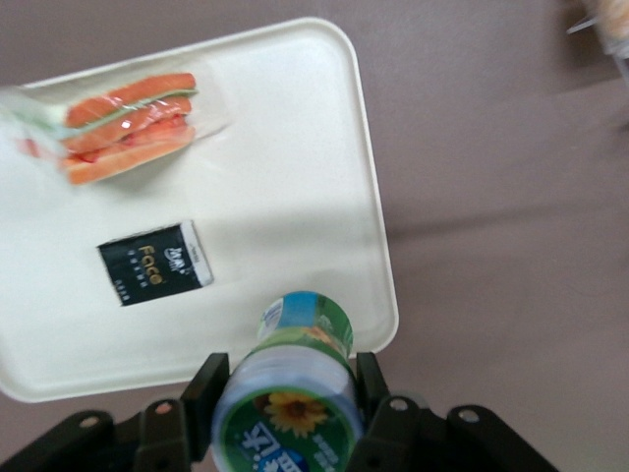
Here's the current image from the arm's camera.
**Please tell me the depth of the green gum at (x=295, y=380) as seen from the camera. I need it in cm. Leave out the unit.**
12.3

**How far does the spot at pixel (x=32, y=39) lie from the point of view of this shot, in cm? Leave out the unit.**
28.6

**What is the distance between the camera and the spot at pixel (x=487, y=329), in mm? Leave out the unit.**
326

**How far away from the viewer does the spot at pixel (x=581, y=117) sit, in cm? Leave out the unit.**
27.8

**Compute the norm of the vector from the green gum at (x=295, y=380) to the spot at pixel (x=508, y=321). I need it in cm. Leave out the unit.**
26.4

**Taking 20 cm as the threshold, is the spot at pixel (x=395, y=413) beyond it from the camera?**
No.

